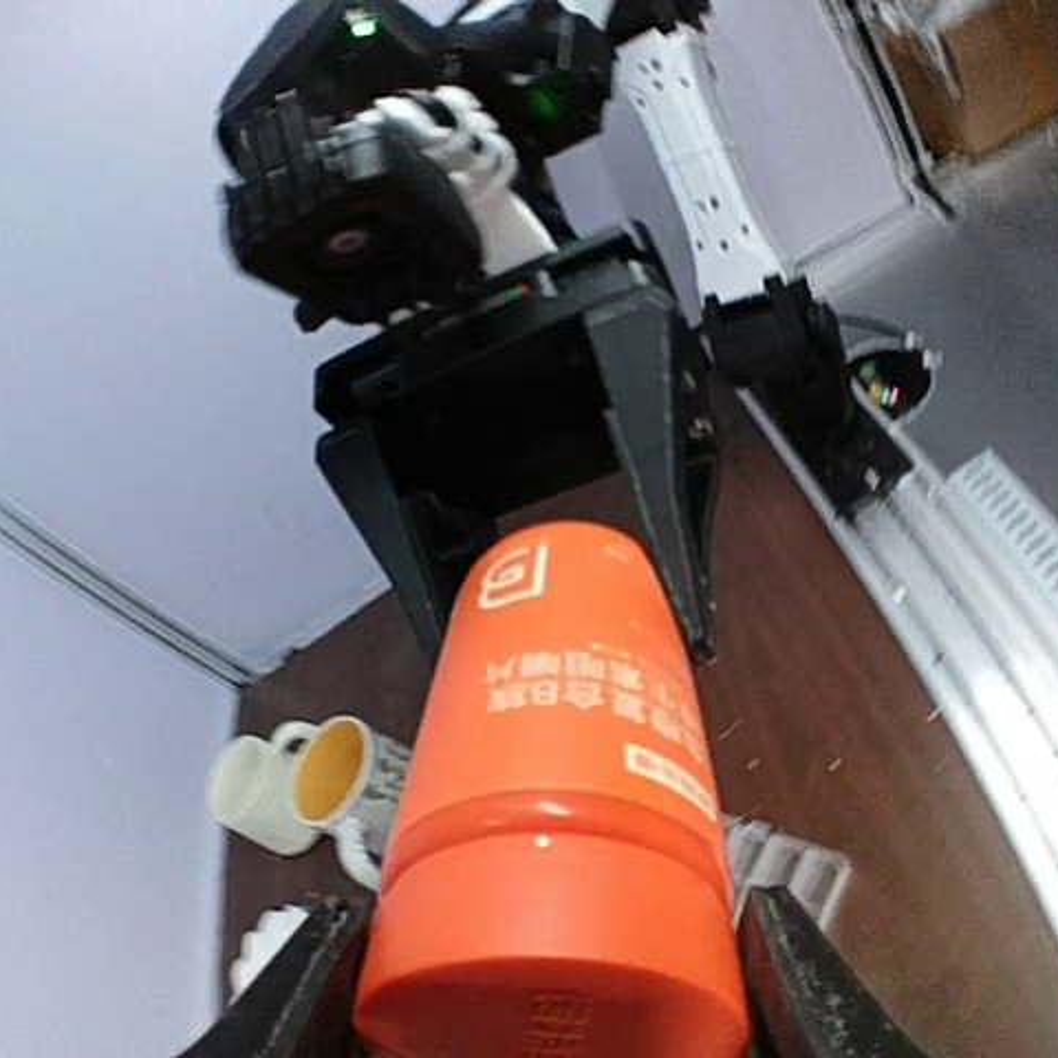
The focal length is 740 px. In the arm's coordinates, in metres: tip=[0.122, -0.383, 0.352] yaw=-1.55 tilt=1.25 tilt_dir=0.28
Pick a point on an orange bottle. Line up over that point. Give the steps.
Orange bottle: pixel (554, 920)
Going straight down, the gripper lands at: (550, 935)
Offset right in the image ≈ 0.016 m
Offset up in the image ≈ -0.004 m
Image right, in the arm's axes = (cos(yaw), sin(yaw)) = (cos(-1.55), sin(-1.55)) = (0.021, -1.000)
Image up, in the arm's axes = (-sin(yaw), cos(yaw)) = (1.000, 0.021)
Move = offset right × image right + offset up × image up = 0.016 × (0.021, -1.000) + (-0.004) × (1.000, 0.021) = (-0.004, -0.016) m
Target = tip + move = (0.122, -0.383) + (-0.004, -0.016) = (0.118, -0.399) m
Distance to move = √((-0.004)² + (-0.016)²) = 0.016 m
Lined up to begin with (within 0.02 m)? 0.016 < 0.02, so yes
